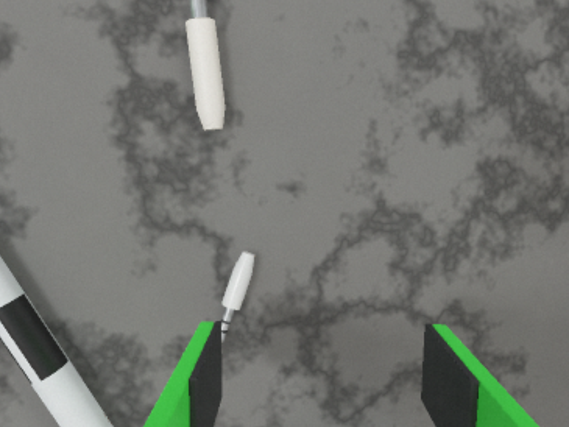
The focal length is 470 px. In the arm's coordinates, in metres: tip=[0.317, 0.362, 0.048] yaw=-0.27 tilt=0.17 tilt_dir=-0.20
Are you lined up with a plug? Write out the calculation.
Plug: at (236, 289)
Going straight down, the gripper lands at: (296, 315)
Gap right in the picture ~ -0.023 m
Gap up in the picture ~ 0.013 m
Picture right, in the arm's axes = (cos(yaw), sin(yaw)) = (cos(-0.27), sin(-0.27)) = (0.964, -0.267)
Picture up, in the arm's axes = (-sin(yaw), cos(yaw)) = (0.267, 0.964)
Move = gap right * picture right + gap up * picture up = -0.023 * (0.964, -0.267) + 0.013 * (0.267, 0.964) = (-0.019, 0.019) m
Goal = tip + move = (0.317, 0.362) + (-0.019, 0.019) = (0.298, 0.381) m
Length of the move = sqrt((-0.019)**2 + 0.019**2) = 0.027 m
Lined up (within 0.02 m)? 0.027 >= 0.02, so no
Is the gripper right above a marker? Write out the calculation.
Marker: at (31, 345)
Going straight down, the gripper lands at: (296, 315)
Gap right in the picture ~ -0.088 m
Gap up in the picture ~ -0.001 m
Picture right, in the arm's axes = (cos(yaw), sin(yaw)) = (cos(-0.27), sin(-0.27)) = (0.964, -0.267)
Picture up, in the arm's axes = (-sin(yaw), cos(yaw)) = (0.267, 0.964)
Move = gap right * picture right + gap up * picture up = -0.088 * (0.964, -0.267) + (-0.001) * (0.267, 0.964) = (-0.085, 0.023) m
Goal = tip + move = (0.317, 0.362) + (-0.085, 0.023) = (0.232, 0.385) m
Length of the move = sqrt((-0.085)**2 + 0.023**2) = 0.088 m
Lined up (within 0.02 m)? 0.088 >= 0.02, so no
